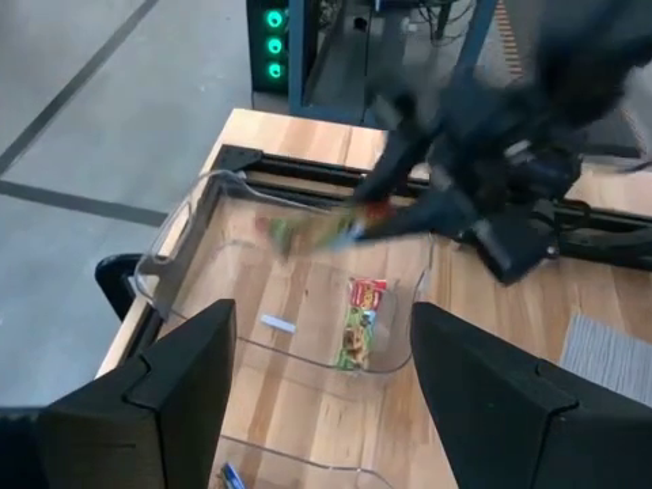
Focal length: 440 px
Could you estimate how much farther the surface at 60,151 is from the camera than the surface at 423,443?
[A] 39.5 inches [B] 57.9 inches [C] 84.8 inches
[B]
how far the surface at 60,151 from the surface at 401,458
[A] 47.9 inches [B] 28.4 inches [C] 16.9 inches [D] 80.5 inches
[D]
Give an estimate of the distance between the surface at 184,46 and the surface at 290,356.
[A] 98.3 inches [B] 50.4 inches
[A]
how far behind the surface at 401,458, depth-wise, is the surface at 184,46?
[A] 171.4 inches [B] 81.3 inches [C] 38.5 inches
[B]
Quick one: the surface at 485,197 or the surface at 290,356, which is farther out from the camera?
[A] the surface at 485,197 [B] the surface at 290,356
[B]
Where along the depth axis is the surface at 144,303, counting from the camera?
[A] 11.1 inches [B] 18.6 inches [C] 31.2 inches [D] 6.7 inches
[B]
